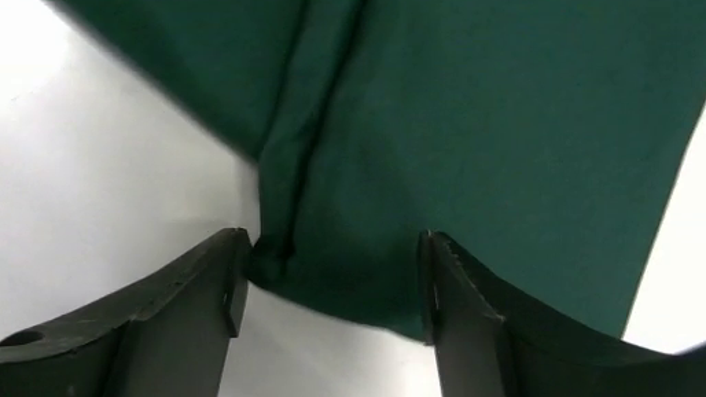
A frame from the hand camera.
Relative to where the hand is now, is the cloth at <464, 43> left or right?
right
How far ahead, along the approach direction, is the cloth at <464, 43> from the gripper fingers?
70 millimetres
